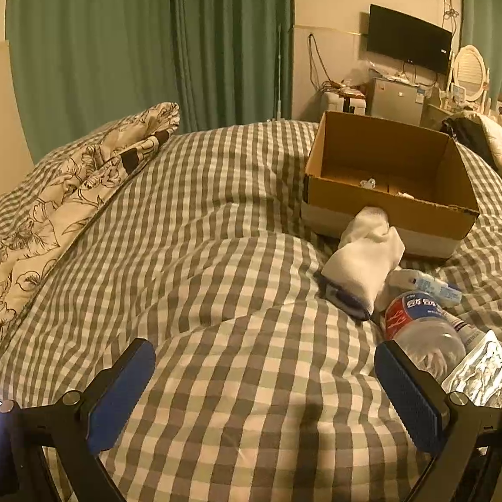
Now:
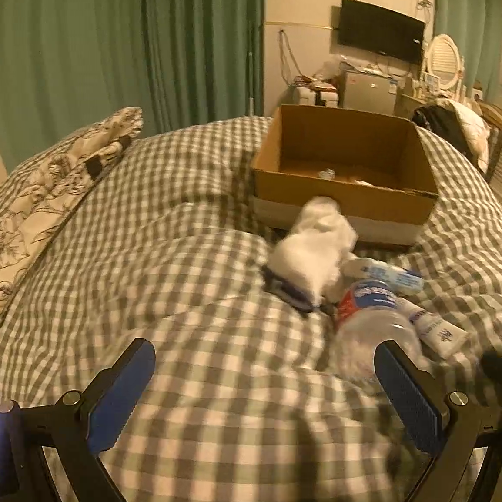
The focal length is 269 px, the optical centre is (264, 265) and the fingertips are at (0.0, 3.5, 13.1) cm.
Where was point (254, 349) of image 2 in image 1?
[321, 355]
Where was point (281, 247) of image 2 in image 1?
[337, 255]
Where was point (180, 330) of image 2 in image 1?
[243, 334]
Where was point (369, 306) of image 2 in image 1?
[420, 317]
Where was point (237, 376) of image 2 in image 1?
[307, 382]
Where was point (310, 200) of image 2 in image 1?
[362, 210]
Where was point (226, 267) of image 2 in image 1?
[282, 272]
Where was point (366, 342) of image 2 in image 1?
[414, 351]
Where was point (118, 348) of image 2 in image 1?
[173, 349]
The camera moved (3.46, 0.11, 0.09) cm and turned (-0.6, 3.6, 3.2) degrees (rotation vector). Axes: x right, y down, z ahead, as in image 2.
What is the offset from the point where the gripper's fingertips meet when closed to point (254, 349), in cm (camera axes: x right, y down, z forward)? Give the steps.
Same point in image 1: (321, 355)
Lens distortion: small
With the camera's turn undone = (321, 355) rotated by (0.6, -3.6, -3.2) degrees = (308, 348)
Parallax in x = 308 - 254 = 54 px
Pixels from centre = 308 - 264 = 44 px
Depth = (focal length * move right - pixels from centre * move ahead) / parallax = (269 * 3.46 - 44 * 0.09) / 54 = (930.74 - 3.96) / 54 = 926.78 / 54 = 17.2 cm
Right of the camera ≈ -0.6 cm
Down from the camera ≈ 5.6 cm
Offset = (right, down, depth) - fingertips = (-0.6, 5.6, 17.2) - (0.0, 3.5, 13.1) = (-0.6, 2.1, 4.1) cm
Between the fingers? no
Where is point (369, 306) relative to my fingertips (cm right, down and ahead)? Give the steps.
Same point in image 1: (420, 317)
Lens distortion: too large to triangulate
Depth ≈ 18.6 cm
Right of the camera ≈ 7.7 cm
Down from the camera ≈ 3.0 cm
Offset = (right, down, depth) - fingertips = (7.7, 3.0, 18.6) - (0.0, 3.5, 13.1) = (7.7, -0.5, 5.5) cm
Between the fingers? no
